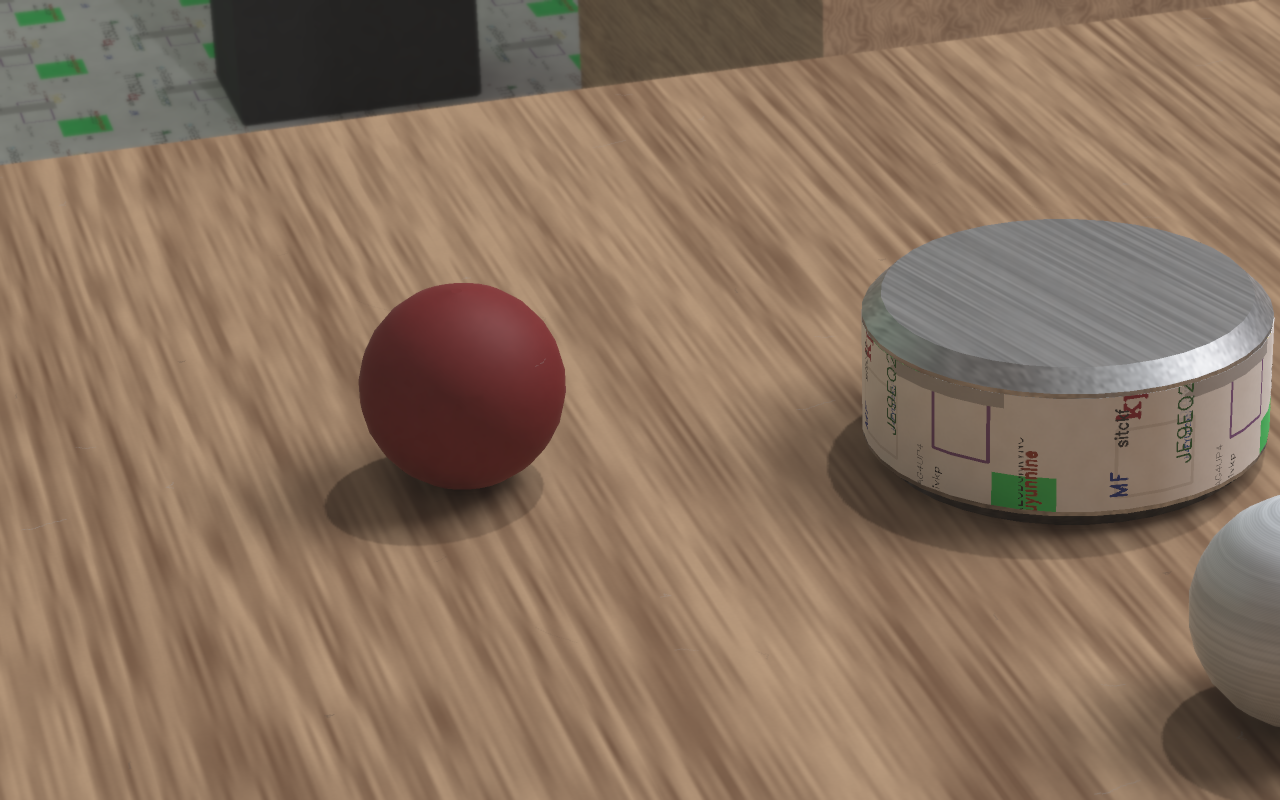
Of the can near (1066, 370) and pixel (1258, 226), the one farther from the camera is pixel (1258, 226).
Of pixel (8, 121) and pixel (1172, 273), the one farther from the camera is pixel (8, 121).
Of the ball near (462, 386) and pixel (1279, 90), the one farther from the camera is pixel (1279, 90).
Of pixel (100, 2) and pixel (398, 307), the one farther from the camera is pixel (100, 2).
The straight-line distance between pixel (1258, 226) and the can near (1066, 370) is 0.169 m.
